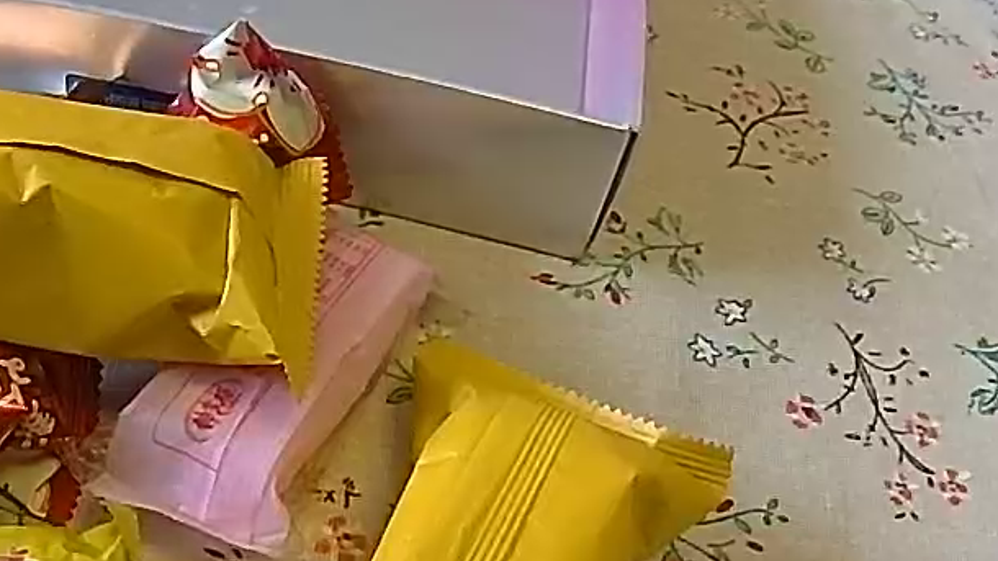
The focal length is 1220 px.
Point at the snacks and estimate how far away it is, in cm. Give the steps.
Location: (15, 244)
Edge pixels: (13, 342), (50, 98)
Span in pixels = √((50 - 13)² + (342 - 98)²) = 247 px
Physical span ≈ 4.7 cm
Distance from the camera = focal length × physical span / span in pixels = 1220 × 4.7 / 247 = 23.2 cm
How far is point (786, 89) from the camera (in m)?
0.375
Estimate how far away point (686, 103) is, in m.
0.361
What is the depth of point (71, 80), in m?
0.294
